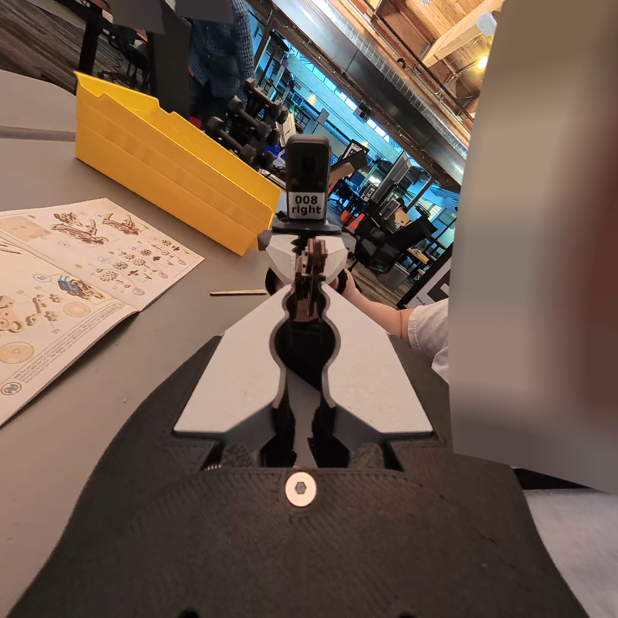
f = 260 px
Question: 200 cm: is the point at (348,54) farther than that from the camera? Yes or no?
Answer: Yes.

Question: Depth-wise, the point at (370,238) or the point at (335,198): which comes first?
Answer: The point at (370,238).

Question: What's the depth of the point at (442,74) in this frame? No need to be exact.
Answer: Approximately 488 cm.

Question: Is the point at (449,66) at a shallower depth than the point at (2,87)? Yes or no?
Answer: No.

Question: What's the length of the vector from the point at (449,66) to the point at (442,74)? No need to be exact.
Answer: Approximately 15 cm.

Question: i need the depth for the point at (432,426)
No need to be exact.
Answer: Approximately 7 cm.

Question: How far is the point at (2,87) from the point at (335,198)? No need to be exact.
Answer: Approximately 489 cm.

